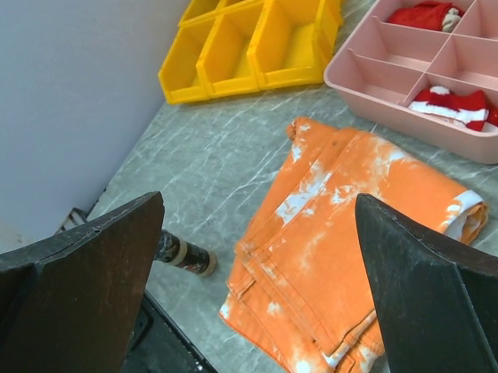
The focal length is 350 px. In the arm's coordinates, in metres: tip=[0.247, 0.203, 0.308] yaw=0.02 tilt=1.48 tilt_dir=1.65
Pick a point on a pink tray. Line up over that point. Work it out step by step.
Pink tray: at (495, 52)
Going straight down, the gripper lands at: (415, 312)
Offset right in the picture ~ 0.156 m
Offset up in the picture ~ 0.254 m
Picture right, in the arm's axes = (cos(yaw), sin(yaw)) = (cos(0.02), sin(0.02)) = (1.000, 0.020)
Picture up, in the arm's axes = (-sin(yaw), cos(yaw)) = (-0.020, 1.000)
Move = offset right * picture right + offset up * picture up = 0.156 * (1.000, 0.020) + 0.254 * (-0.020, 1.000) = (0.151, 0.257) m
New position = tip + move = (0.247, 0.203) + (0.151, 0.257) = (0.398, 0.460) m
Length of the move = sqrt(0.151**2 + 0.257**2) = 0.298 m
Lined up before the move (within 0.02 m)? 0.298 >= 0.02, so no
